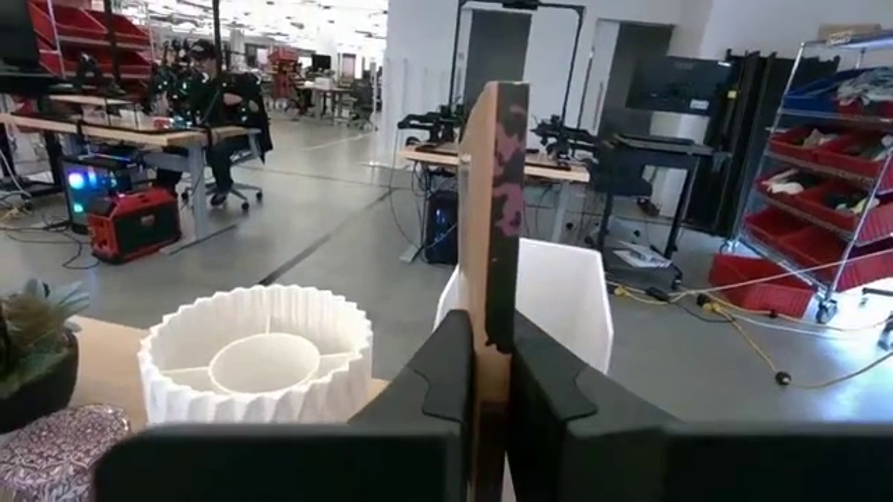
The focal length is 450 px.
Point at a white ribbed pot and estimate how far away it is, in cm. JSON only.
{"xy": [256, 357], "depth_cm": 26.1}
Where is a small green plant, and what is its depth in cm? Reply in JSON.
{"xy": [38, 307], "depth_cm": 28.9}
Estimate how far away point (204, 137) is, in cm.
300.5
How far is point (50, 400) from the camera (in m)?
0.29
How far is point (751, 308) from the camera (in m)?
3.05
